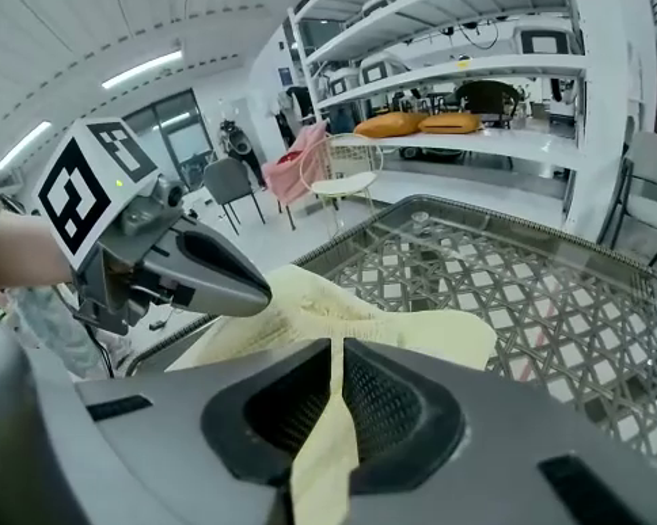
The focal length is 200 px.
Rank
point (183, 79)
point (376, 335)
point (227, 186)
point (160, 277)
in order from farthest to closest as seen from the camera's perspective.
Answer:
point (183, 79) > point (227, 186) > point (376, 335) > point (160, 277)

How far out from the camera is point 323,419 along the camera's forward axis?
135 mm

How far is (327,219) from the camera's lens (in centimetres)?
192.8

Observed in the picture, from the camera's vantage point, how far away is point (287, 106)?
3.907 m

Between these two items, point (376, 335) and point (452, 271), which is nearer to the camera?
point (376, 335)

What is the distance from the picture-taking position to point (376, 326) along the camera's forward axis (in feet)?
0.599

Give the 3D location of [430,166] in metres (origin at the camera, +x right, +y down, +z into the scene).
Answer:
(0.966, -0.896, 1.664)

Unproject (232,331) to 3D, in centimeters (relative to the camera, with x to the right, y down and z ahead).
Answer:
(-10.5, 7.7, 21.3)

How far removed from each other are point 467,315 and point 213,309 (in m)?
0.200

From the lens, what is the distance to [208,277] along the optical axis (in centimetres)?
13.0

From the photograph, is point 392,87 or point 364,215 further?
point 364,215

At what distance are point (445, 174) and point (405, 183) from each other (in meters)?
0.383

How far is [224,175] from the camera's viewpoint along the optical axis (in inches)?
68.40

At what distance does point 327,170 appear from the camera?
1.896 m

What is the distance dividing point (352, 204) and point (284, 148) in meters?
3.235

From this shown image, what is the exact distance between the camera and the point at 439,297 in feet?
0.735

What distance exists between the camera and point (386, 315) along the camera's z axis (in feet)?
0.626

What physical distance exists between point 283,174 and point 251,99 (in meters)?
3.624

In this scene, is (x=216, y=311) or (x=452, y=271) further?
(x=452, y=271)

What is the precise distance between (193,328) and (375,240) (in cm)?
31.7

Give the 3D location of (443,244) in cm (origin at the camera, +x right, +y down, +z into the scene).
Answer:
(17.7, -2.5, 28.8)

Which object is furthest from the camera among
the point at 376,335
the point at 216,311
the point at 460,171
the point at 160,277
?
the point at 460,171

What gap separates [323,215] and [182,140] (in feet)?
13.520
